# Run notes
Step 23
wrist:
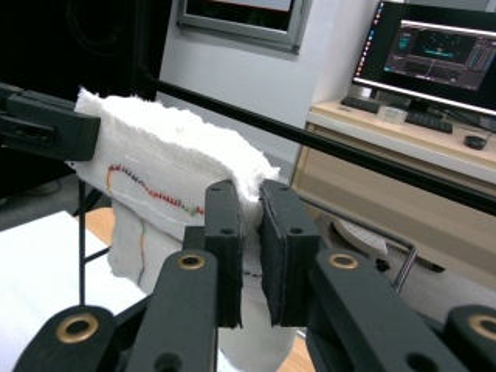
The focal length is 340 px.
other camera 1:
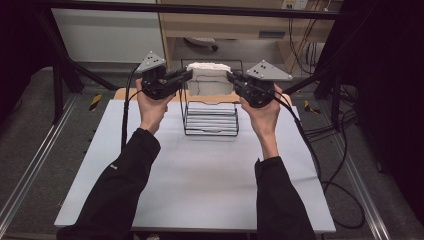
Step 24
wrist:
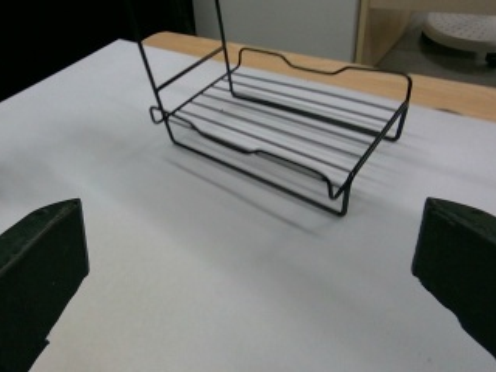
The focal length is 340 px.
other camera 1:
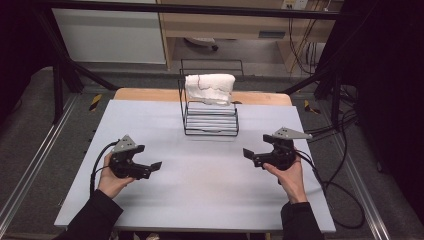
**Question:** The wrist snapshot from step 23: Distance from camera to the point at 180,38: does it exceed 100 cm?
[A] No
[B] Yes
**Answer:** B

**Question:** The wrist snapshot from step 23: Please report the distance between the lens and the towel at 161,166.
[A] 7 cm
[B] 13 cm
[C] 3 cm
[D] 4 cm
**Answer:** B

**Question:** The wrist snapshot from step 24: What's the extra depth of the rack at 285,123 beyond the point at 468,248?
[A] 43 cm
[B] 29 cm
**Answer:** B

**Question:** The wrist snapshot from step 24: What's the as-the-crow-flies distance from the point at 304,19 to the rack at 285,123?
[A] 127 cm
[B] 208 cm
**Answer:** A

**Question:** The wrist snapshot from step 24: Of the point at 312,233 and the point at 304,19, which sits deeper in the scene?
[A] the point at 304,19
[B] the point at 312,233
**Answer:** A

